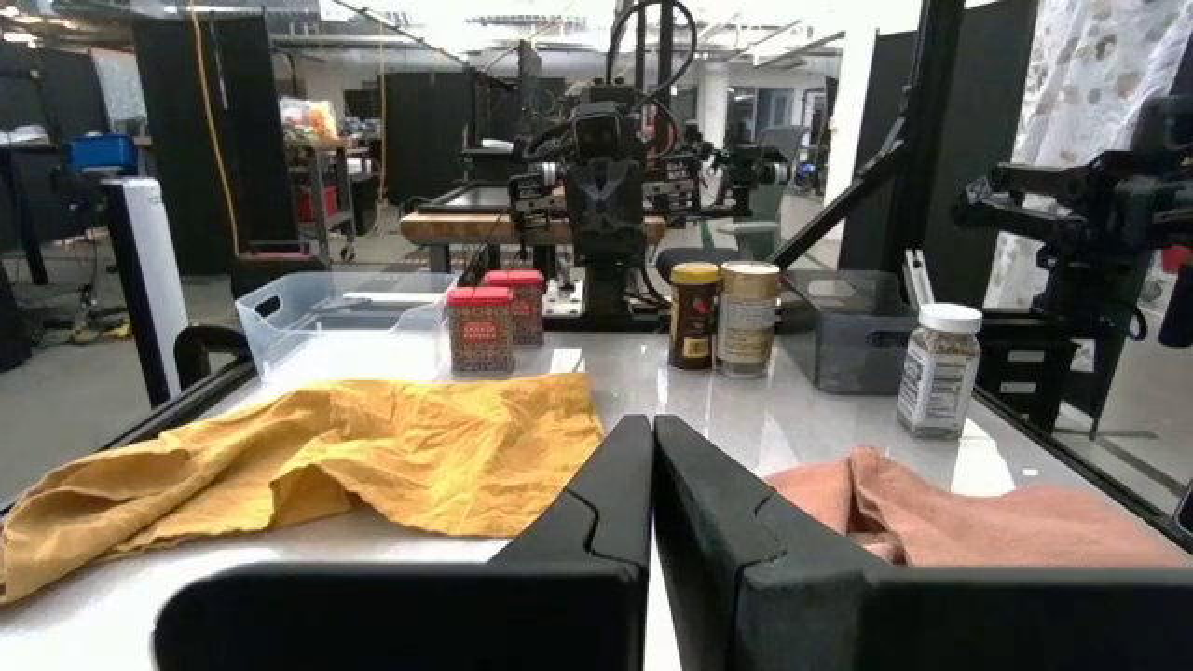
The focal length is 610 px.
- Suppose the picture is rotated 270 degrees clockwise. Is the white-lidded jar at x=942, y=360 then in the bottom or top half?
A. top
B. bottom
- A
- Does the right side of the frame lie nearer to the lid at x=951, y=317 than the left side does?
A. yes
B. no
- A
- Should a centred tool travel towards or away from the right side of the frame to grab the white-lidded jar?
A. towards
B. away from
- A
